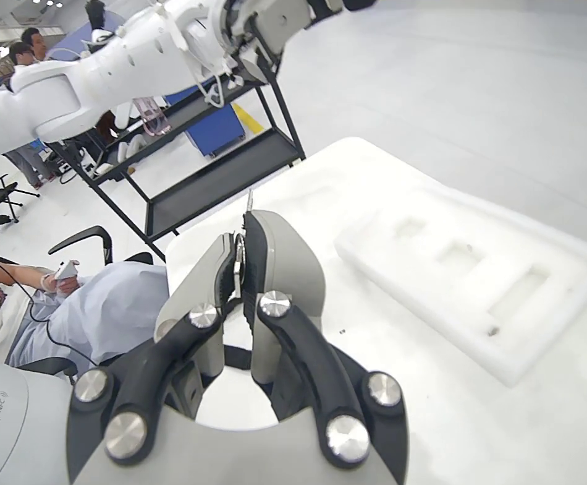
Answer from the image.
As far as I can tell, the point at (26, 180) is 3.65 m from the camera.
The distance from the camera to the point at (325, 108) is 2.20 m.
The point at (96, 299) appears at a camera distance of 0.69 m.
